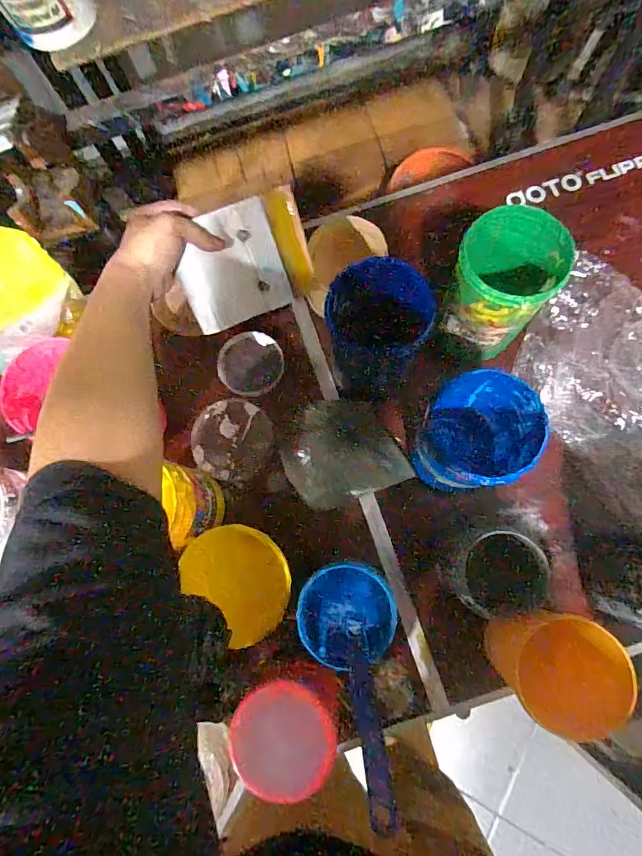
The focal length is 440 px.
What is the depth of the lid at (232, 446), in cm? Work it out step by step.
Edges: (234, 397), (234, 485)
Actual size ≈ 10.4 cm
Size in the image = 485 - 397 = 88 px
Distance from the camera = focal length × actual size / size in the image = 440 × 10.4 / 88 = 52.0 cm
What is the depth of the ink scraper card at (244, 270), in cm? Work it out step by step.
Edges: (176, 280), (304, 233)
Actual size ≈ 13.0 cm
Size in the image = √((304 - 176)² + (280 - 233)²) = 136 px
Distance from the camera = focal length × actual size / size in the image = 440 × 13.0 / 136 = 42.1 cm
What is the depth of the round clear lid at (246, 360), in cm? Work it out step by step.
Edges: (216, 364), (285, 364)
Actual size ≈ 8.4 cm
Size in the image = 285 - 216 = 69 px
Distance from the camera = focal length × actual size / size in the image = 440 × 8.4 / 69 = 53.6 cm
